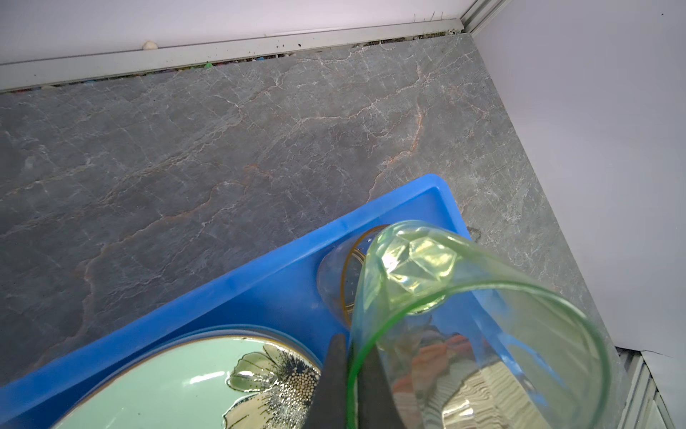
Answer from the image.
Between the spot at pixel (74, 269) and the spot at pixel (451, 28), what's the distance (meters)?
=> 0.61 m
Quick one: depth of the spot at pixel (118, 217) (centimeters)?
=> 19 cm
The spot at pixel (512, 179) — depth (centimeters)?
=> 43 cm
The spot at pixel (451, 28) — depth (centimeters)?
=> 46 cm
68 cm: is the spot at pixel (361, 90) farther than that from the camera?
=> no
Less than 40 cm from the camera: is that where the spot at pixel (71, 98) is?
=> yes
